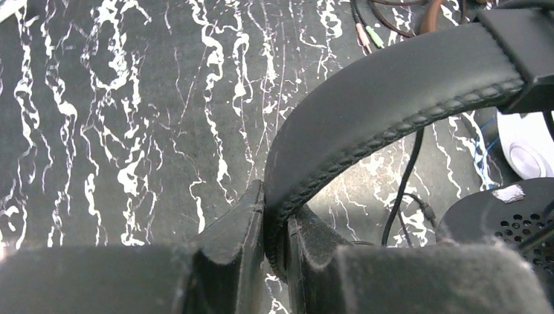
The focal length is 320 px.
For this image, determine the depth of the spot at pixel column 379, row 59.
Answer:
~8.4 centimeters
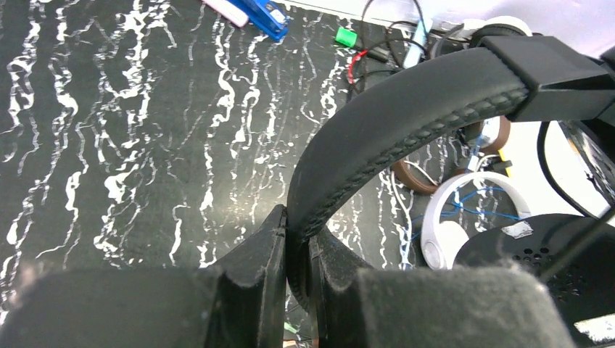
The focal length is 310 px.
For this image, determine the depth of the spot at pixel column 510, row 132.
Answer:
~52.8 centimeters
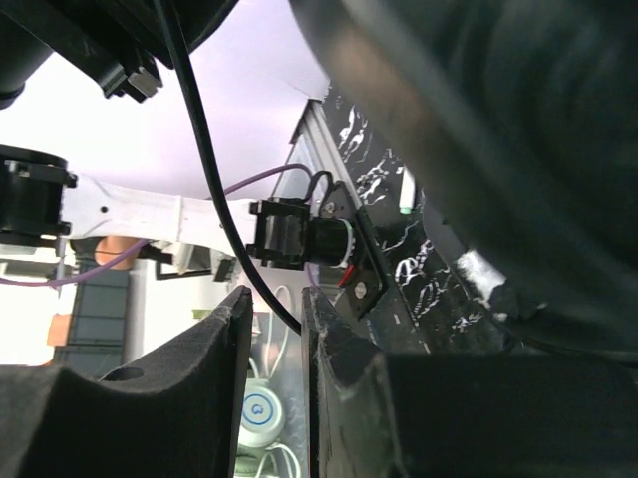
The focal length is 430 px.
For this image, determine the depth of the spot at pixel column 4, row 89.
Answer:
~13.8 centimeters
